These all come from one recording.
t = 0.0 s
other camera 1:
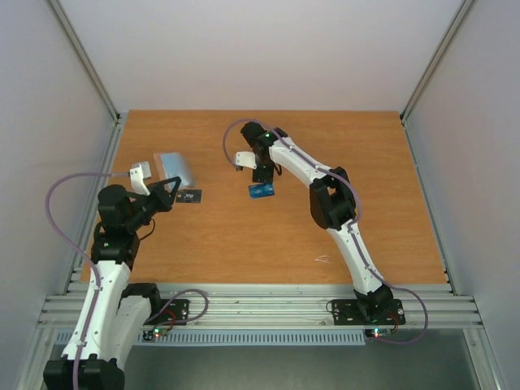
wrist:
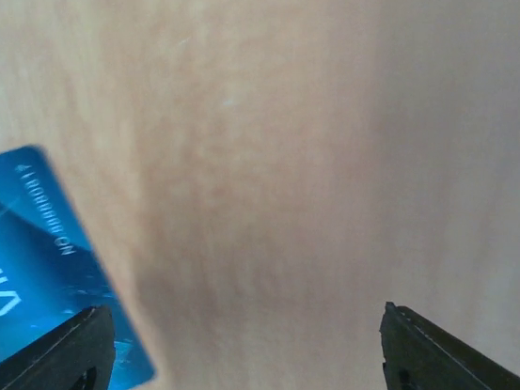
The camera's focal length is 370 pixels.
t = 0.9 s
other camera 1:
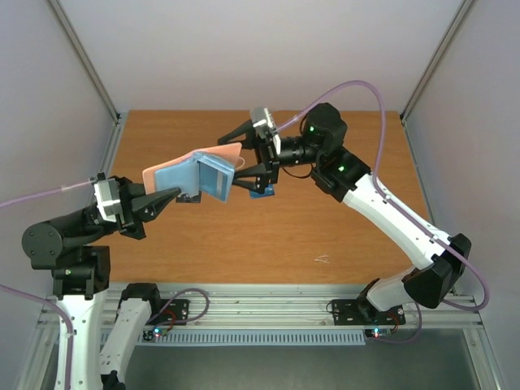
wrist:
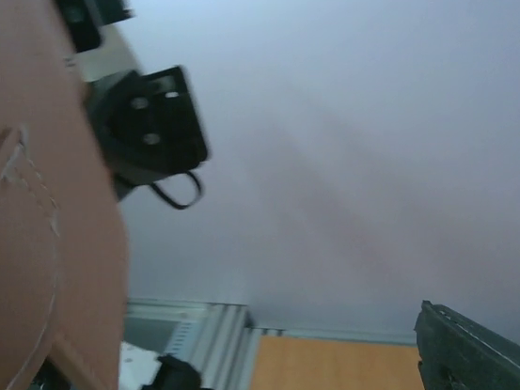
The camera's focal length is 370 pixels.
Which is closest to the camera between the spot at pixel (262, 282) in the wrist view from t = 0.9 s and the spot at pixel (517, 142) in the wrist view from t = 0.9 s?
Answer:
spot at pixel (517, 142) in the wrist view from t = 0.9 s
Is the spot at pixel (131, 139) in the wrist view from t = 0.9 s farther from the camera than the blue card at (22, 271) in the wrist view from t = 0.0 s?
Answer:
yes
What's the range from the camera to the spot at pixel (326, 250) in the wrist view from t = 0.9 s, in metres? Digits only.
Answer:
0.692
